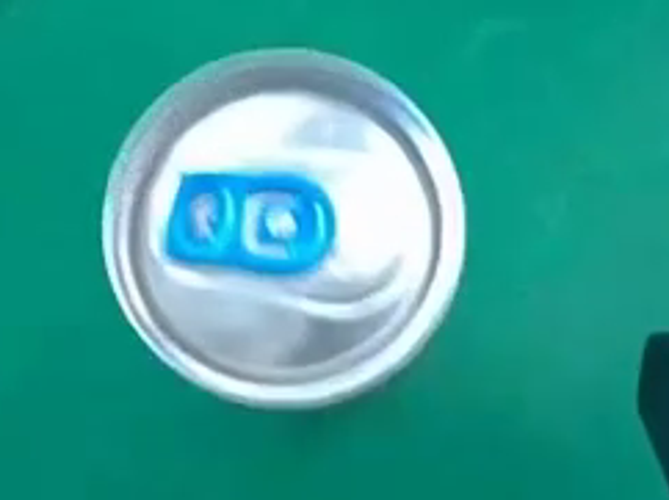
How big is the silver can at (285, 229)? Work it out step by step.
Actual span ≈ 5.3 cm
Endpoints: (103, 229), (463, 229)
Span in pixels = 463 − 103 = 360 px
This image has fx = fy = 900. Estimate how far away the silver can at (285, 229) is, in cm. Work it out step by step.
Depth = focal length × actual span ÷ span in pixels = 900 × 5.3 ÷ 360 = 13.2 cm
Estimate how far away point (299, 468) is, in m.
0.25
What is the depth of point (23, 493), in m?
0.26
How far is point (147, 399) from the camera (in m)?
0.26
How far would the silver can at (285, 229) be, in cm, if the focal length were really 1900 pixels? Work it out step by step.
Depth = focal length × actual span ÷ span in pixels = 1900 × 5.3 ÷ 360 = 28.0 cm
